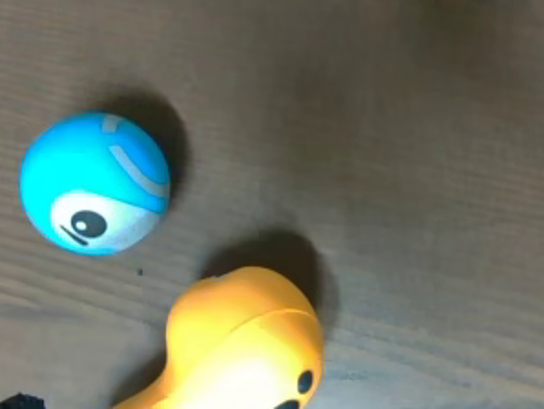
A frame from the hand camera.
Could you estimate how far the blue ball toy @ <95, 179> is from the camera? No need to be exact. 22cm
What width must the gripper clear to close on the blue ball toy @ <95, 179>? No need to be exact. 6cm
